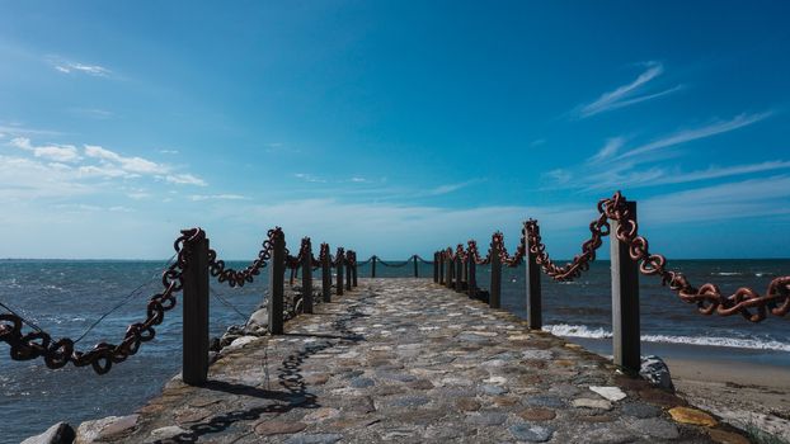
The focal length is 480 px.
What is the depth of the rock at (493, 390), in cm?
412.5
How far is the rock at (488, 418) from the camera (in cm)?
341.6
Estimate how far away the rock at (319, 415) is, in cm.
354.7
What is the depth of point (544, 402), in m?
3.787
